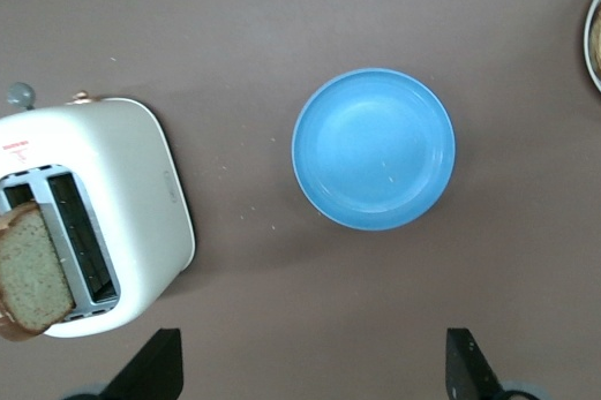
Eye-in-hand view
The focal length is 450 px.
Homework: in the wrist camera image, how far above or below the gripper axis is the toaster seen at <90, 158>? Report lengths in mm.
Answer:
50 mm up
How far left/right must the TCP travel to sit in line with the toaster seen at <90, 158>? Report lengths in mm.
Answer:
221 mm to the left
